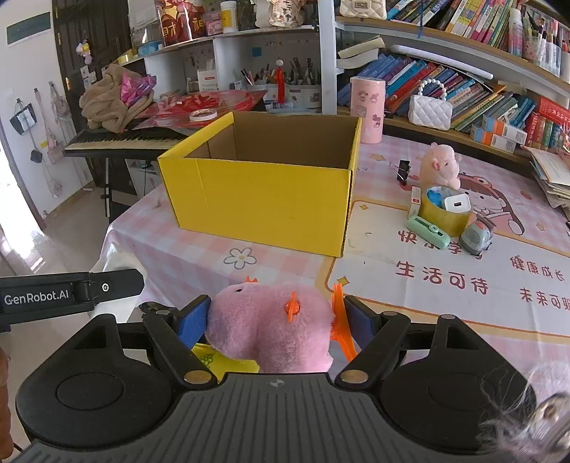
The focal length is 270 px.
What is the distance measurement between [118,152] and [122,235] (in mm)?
515

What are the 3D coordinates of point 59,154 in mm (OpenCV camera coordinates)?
(-1943, -741, 1715)

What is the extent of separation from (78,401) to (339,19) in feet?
2.671

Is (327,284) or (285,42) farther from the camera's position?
(285,42)

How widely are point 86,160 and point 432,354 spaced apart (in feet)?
9.301

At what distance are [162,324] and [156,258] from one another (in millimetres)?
321

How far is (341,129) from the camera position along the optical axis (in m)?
0.424

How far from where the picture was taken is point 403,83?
2.007ft

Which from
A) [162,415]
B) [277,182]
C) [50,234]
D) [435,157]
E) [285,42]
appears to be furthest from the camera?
[50,234]

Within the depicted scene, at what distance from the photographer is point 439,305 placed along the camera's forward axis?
0.834ft

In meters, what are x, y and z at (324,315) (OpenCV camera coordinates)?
(0.022, 0.036, 0.117)

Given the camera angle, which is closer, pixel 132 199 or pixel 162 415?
pixel 162 415

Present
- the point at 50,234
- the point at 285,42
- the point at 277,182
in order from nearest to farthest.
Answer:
the point at 277,182, the point at 285,42, the point at 50,234

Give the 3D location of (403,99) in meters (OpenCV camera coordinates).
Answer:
(0.370, -0.398, 0.630)

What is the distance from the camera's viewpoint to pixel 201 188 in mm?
318

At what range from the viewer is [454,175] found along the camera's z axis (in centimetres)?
34.2

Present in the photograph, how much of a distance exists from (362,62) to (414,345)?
30.00 inches

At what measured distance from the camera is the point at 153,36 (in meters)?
0.816

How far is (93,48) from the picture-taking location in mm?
1178

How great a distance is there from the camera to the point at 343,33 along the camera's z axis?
2.342 feet

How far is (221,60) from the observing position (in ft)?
2.612

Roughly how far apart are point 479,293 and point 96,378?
365 millimetres
